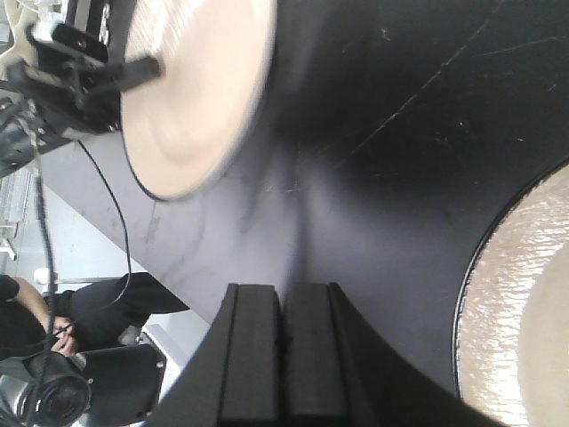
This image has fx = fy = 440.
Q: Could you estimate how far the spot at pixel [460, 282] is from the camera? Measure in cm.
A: 27.4
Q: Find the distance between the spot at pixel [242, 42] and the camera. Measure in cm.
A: 34.6
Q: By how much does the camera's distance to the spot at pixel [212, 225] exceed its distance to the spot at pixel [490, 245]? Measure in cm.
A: 27.4
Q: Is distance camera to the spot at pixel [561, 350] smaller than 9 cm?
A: No
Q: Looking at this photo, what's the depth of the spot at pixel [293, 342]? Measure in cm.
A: 9.2
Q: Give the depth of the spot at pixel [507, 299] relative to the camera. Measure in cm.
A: 21.5
